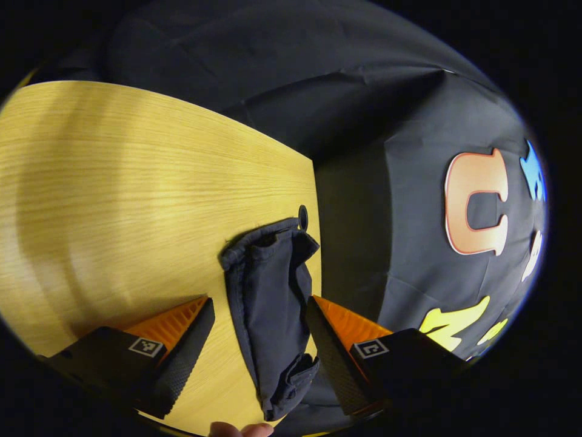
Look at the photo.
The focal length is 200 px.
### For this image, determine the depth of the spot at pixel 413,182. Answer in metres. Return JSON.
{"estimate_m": 0.351}

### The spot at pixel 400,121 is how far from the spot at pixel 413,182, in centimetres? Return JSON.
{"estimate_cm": 15.6}

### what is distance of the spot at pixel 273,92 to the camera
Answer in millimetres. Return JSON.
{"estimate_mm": 408}

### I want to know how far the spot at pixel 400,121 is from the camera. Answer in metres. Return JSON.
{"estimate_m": 0.331}

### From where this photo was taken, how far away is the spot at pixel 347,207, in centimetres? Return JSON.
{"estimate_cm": 43.0}

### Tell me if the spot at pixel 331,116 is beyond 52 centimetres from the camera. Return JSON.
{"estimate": false}

